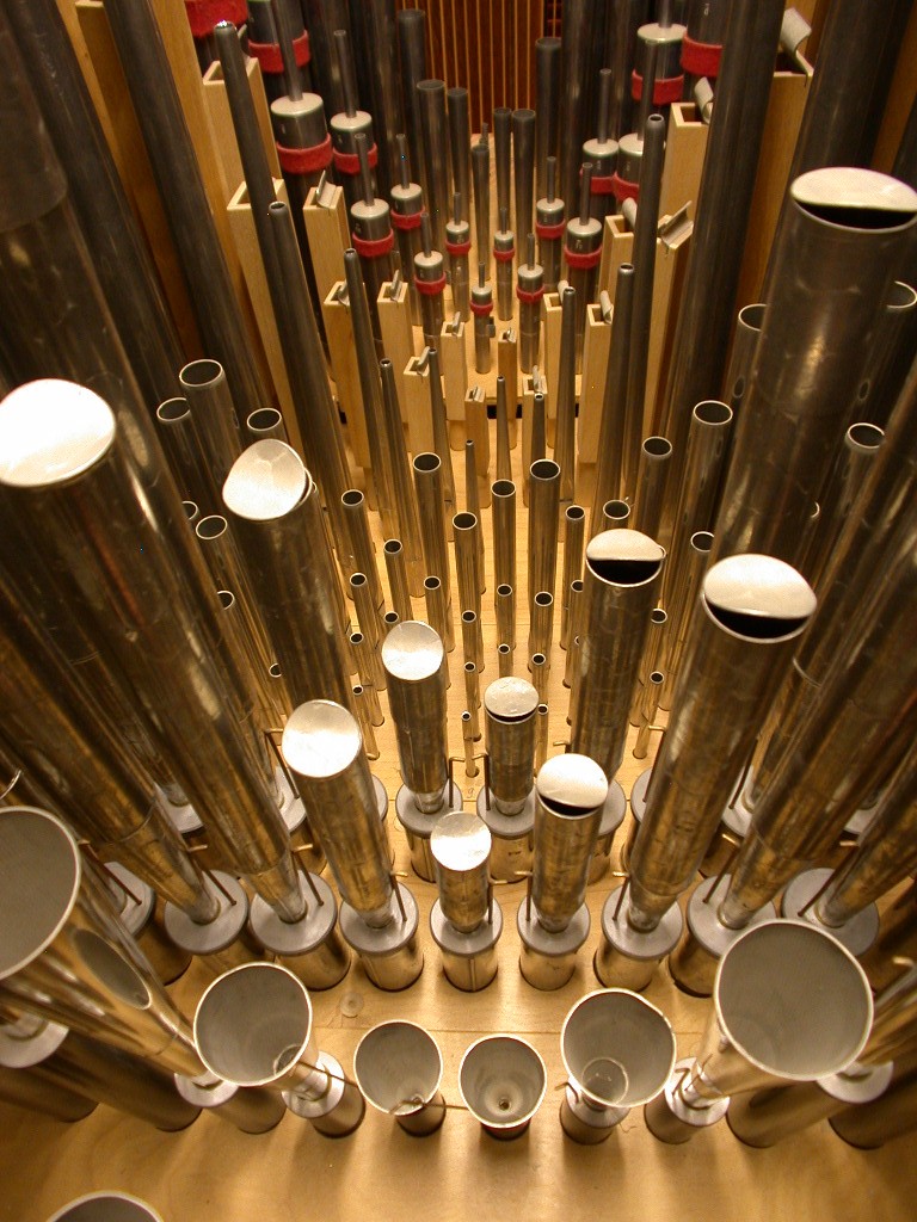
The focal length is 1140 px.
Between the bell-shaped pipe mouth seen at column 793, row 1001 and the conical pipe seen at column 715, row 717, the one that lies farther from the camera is the bell-shaped pipe mouth.
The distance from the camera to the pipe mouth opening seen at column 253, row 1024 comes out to 744 millimetres.
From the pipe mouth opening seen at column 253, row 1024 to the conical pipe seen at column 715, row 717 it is 379 millimetres.
